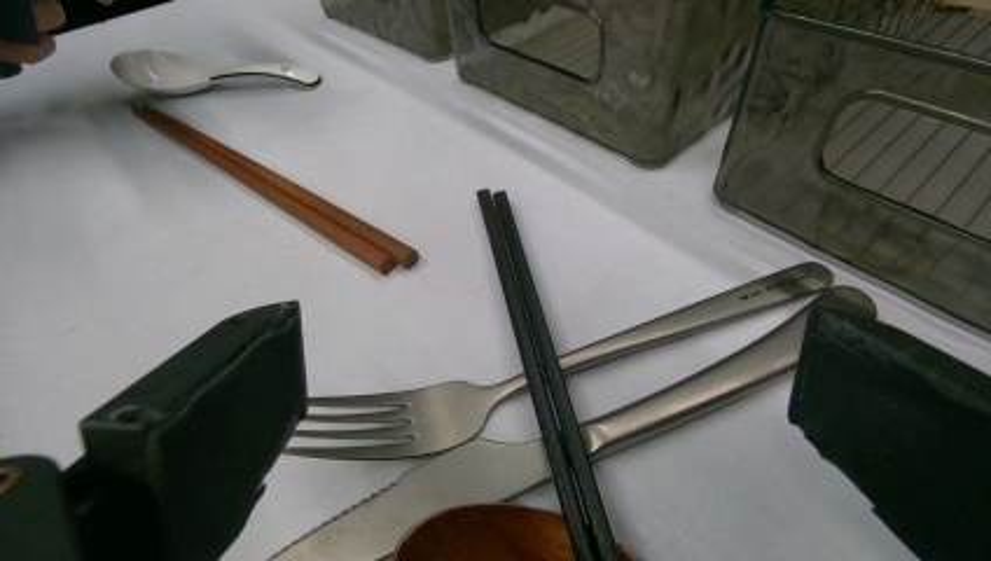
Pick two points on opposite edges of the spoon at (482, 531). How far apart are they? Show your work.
Actual size ~ 3.9 cm
Opposite edges: (410, 531), (566, 531)
Apparent size = 566 - 410 = 156 px
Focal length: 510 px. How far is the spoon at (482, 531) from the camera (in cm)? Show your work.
Distance from the camera = focal length * actual size / apparent size = 510 * 3.9 / 156 = 12.8 cm
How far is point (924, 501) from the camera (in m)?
0.065
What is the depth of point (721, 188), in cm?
20.8
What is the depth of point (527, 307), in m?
0.181
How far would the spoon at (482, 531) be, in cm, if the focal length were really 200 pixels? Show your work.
Distance from the camera = focal length * actual size / apparent size = 200 * 3.9 / 156 = 5.0 cm
